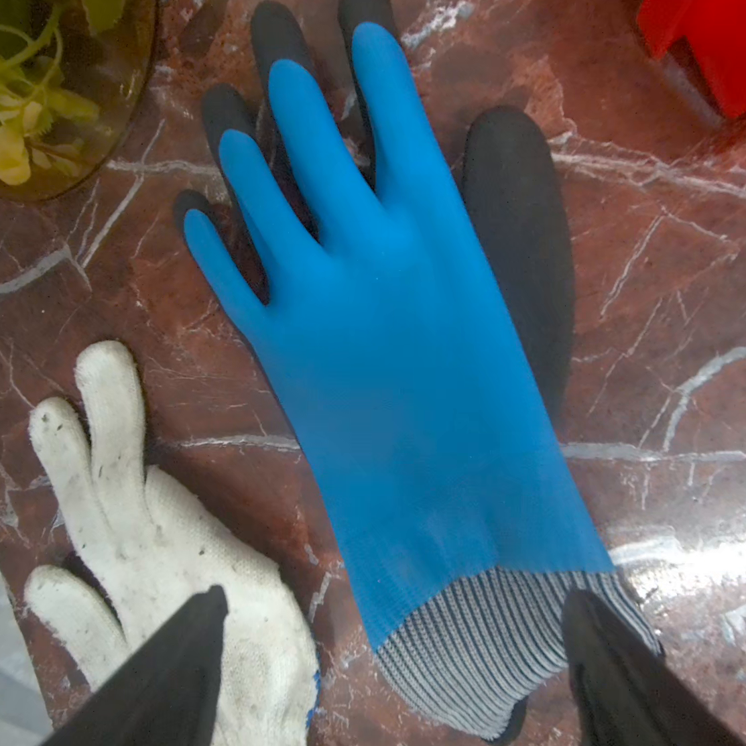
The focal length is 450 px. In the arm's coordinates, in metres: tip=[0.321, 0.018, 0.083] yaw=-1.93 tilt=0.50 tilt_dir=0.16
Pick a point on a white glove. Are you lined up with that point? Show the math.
White glove: pixel (158, 550)
Going straight down, the gripper lands at: (427, 533)
Gap right in the image ≈ -0.113 m
Gap up in the image ≈ -0.025 m
Image right, in the arm's axes = (cos(yaw), sin(yaw)) = (cos(-1.93), sin(-1.93)) = (-0.352, -0.936)
Image up, in the arm's axes = (-sin(yaw), cos(yaw)) = (0.936, -0.352)
Move = gap right · image right + gap up · image up = -0.113 · (-0.352, -0.936) + (-0.025) · (0.936, -0.352) = (0.016, 0.115) m
Goal = tip + move = (0.321, 0.018) + (0.016, 0.115) = (0.337, 0.133) m
Distance to move = √(0.016² + 0.115²) = 0.116 m
Lined up (within 0.02 m)? 0.116 ≥ 0.02, so no
